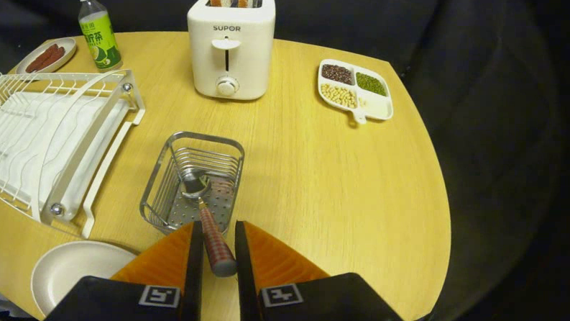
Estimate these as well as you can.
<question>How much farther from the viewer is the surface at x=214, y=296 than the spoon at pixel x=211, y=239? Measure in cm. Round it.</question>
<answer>about 7 cm</answer>
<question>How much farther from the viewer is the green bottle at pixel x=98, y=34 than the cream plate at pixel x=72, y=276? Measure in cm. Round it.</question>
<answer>about 11 cm</answer>
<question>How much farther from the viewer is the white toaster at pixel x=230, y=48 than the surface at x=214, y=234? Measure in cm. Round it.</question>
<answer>about 12 cm</answer>
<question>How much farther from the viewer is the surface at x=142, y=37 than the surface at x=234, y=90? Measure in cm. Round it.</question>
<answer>about 11 cm</answer>
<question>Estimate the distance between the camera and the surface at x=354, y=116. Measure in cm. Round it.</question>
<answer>about 37 cm</answer>
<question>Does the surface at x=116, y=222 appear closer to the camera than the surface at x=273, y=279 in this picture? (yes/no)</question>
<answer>no</answer>
